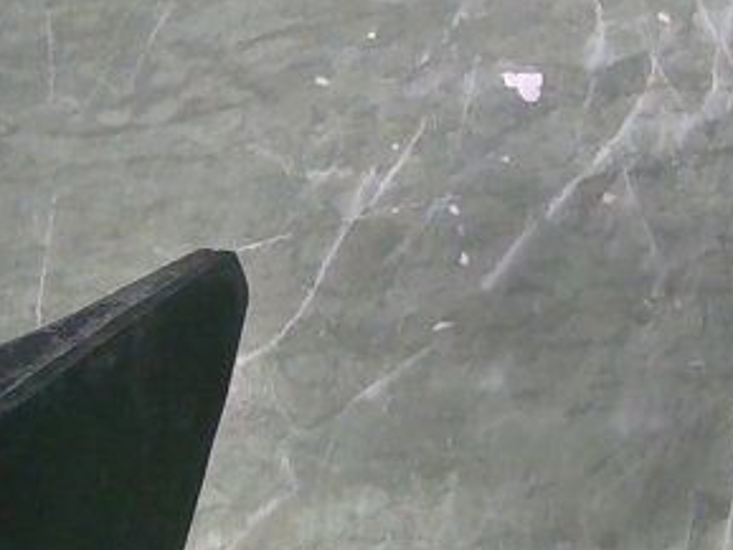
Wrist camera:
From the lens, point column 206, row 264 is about 14.2 cm away.
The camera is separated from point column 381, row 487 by 26.4 cm.
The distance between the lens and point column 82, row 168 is 30.8 cm.
